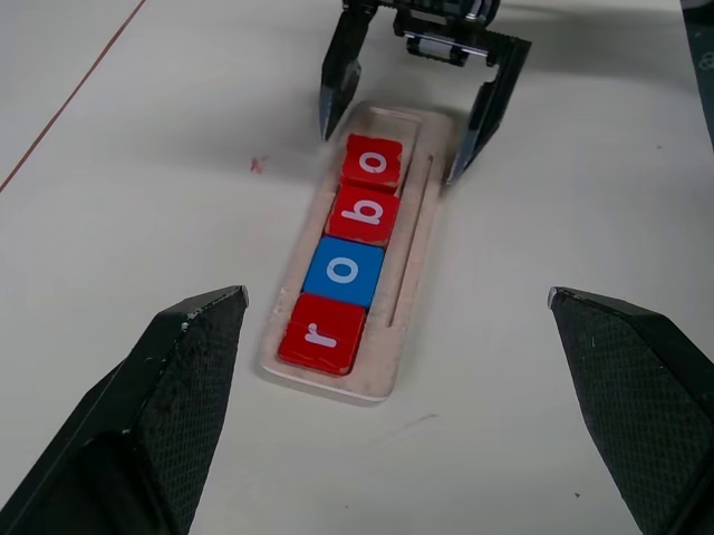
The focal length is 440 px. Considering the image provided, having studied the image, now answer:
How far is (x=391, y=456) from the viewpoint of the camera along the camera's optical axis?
169 millimetres

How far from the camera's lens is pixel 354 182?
0.224 m

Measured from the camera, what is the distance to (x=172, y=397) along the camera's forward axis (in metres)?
0.065

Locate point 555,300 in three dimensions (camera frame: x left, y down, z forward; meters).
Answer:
(-0.044, 0.007, 0.098)

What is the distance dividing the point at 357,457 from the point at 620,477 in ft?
0.358

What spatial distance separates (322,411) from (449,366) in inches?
2.19

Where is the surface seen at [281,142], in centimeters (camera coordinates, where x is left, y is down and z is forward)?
(4.2, -7.0, 24.5)

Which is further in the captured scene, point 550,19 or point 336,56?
point 550,19

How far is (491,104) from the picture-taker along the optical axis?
212 millimetres

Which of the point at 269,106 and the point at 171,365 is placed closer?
the point at 171,365

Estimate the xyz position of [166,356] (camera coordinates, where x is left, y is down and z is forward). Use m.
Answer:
(0.029, 0.013, 0.066)

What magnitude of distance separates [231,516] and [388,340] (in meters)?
0.089

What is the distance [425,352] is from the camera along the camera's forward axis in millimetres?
189

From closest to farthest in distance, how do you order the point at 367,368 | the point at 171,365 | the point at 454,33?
the point at 171,365, the point at 367,368, the point at 454,33

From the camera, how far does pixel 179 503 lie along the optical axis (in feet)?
0.218

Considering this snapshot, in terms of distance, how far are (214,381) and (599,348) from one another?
0.072 meters

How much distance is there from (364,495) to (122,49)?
0.976ft

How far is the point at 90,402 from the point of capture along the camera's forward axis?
61mm

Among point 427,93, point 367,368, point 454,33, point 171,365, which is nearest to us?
point 171,365

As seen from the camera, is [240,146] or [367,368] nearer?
[367,368]

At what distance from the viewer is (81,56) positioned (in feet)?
0.906

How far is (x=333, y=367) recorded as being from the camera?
17.8cm

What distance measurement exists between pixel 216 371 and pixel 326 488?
103 mm
